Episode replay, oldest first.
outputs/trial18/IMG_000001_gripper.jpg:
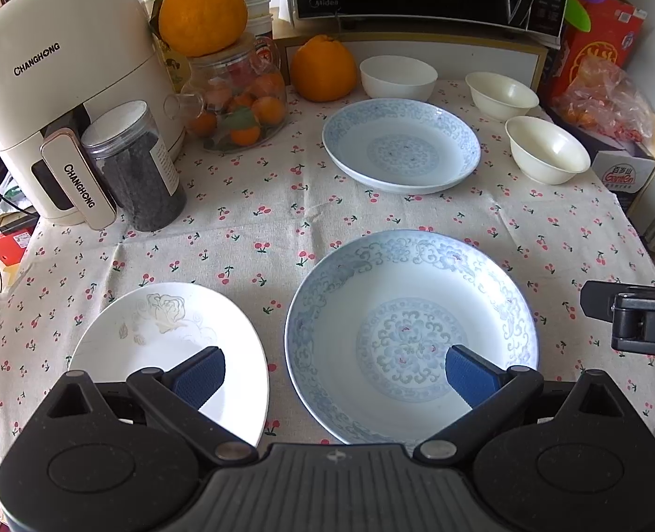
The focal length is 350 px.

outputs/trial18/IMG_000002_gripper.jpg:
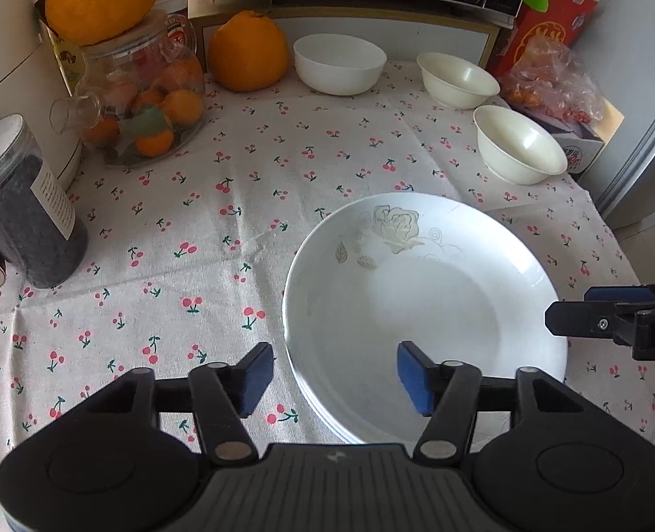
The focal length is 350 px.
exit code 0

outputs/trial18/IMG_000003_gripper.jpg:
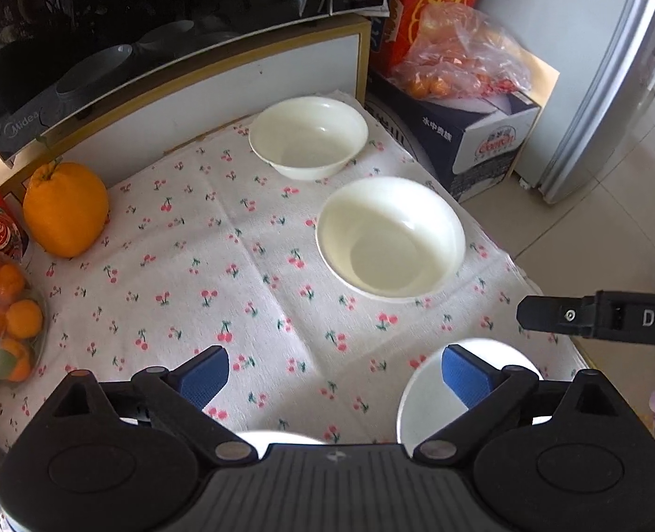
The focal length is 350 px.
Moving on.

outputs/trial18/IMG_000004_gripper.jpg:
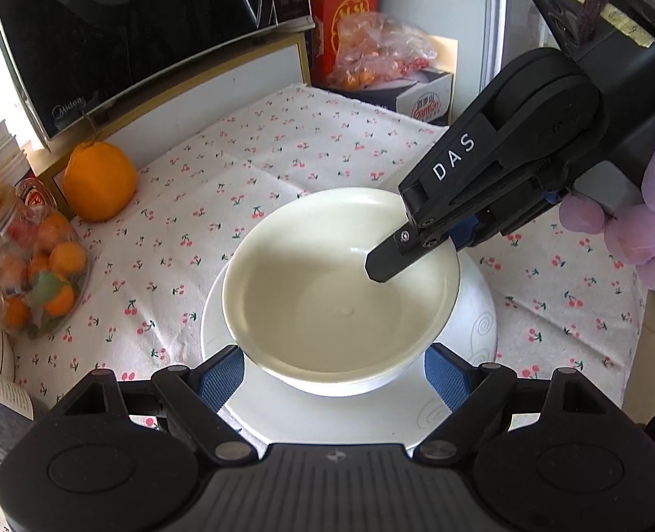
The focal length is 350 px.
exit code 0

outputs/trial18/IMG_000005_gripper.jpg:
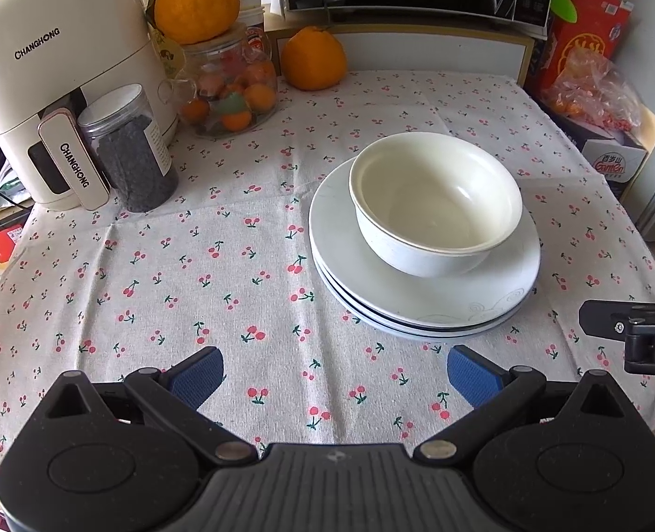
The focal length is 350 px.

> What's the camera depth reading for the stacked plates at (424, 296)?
About 0.216 m.
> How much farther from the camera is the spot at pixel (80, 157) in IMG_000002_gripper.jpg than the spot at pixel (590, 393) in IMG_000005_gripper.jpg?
0.204 m.
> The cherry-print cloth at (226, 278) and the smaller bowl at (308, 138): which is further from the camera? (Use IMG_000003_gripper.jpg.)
The smaller bowl.
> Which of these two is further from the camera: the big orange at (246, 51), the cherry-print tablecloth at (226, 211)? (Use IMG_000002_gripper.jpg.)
The big orange.
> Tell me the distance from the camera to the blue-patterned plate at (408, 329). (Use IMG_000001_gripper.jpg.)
About 0.247 m.
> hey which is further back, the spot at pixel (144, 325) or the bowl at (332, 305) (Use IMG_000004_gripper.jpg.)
The spot at pixel (144, 325).
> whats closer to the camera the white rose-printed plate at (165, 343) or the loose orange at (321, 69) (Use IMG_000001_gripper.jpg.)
The white rose-printed plate.
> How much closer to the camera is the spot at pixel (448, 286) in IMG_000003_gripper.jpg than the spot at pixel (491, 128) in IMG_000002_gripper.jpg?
0.058 m.
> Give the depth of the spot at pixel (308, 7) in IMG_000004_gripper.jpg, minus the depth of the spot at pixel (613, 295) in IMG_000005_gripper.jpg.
0.214 m.
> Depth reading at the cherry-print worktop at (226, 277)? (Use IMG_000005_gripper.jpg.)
About 0.273 m.
